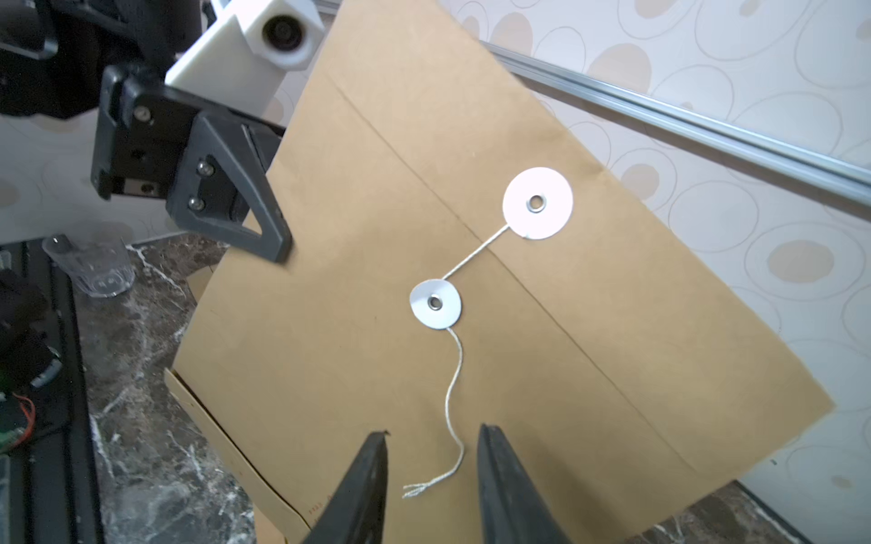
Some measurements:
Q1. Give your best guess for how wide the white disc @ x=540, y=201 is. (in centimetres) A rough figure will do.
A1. I'd say 3 centimetres.

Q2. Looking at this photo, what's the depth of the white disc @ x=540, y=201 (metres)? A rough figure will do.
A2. It's roughly 0.12 metres from the lens.

